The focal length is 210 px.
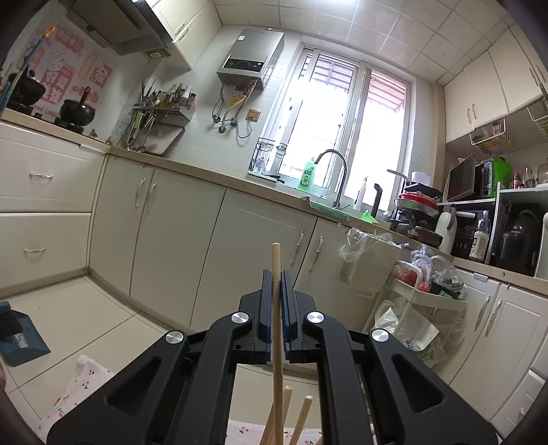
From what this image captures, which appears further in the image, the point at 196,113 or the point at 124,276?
the point at 196,113

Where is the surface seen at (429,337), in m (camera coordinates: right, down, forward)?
(0.519, 0.380, 0.474)

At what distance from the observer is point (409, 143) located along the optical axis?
53.05 inches

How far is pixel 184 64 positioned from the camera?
1291mm

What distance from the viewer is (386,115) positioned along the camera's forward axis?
1422 millimetres

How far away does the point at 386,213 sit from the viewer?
136.7cm

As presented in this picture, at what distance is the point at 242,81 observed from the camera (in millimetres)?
1261

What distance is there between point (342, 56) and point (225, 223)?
6.027 ft

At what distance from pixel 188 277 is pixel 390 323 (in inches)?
32.12

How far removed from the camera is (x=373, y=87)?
142.8 centimetres

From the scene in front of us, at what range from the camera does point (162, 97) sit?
49.04 inches

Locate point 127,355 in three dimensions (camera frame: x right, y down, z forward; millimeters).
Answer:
(-584, 536, 573)

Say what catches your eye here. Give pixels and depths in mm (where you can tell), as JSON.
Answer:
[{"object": "blue dustpan", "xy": [20, 335]}, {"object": "sink tap", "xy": [344, 177], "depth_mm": 1205}, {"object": "wooden chopstick", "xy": [276, 308]}, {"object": "white trolley", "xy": [427, 291], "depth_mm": 536}]

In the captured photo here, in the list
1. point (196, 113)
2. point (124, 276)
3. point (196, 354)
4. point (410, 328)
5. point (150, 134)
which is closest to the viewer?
point (196, 354)

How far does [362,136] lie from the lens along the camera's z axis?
4.696 ft

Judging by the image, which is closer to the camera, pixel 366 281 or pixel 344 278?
pixel 366 281

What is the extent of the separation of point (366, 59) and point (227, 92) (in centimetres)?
130.4

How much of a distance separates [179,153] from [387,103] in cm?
176.8
